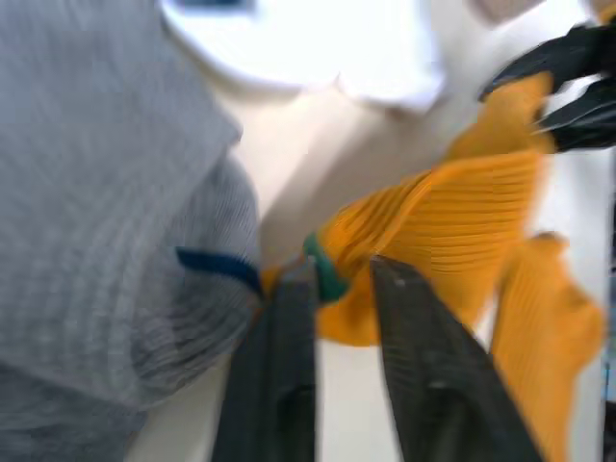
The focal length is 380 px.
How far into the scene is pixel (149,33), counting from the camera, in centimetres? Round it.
12 centimetres.
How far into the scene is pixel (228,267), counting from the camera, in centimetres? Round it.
10 centimetres.
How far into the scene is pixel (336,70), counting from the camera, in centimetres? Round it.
17 centimetres.
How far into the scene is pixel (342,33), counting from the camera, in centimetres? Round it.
18 centimetres.
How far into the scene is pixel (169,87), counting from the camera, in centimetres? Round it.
12 centimetres.
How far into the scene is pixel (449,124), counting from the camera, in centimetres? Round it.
23 centimetres.
